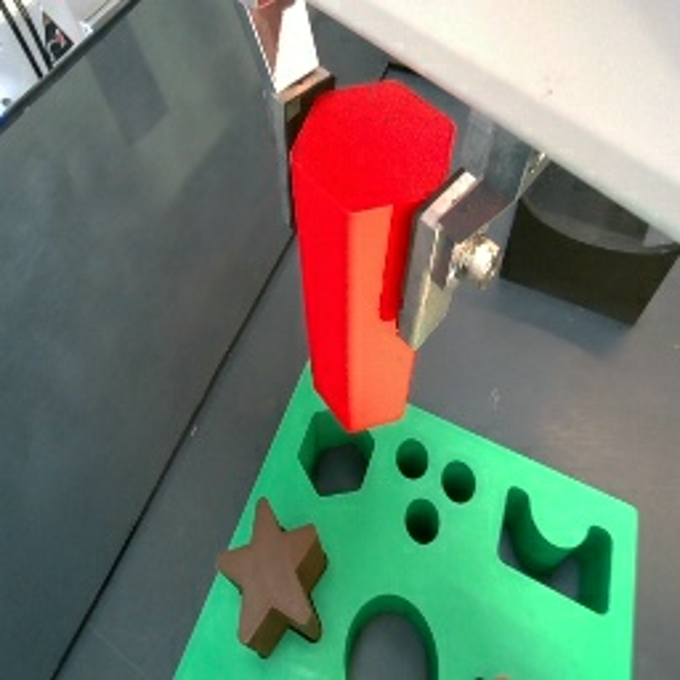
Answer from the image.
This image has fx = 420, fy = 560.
How much distance lies between point (256, 131) and point (38, 413), point to point (inches)? -> Around 10.8 inches.
depth from camera for point (62, 527)
Report lengths in inches. -> Depth: 11.6 inches.
In this image, is point (38, 413) over 26 inches away from the camera? Write 1 for yes and 0 for no. -> 0
Camera distance of point (649, 466) (inches)? -> It's roughly 12.4 inches from the lens.
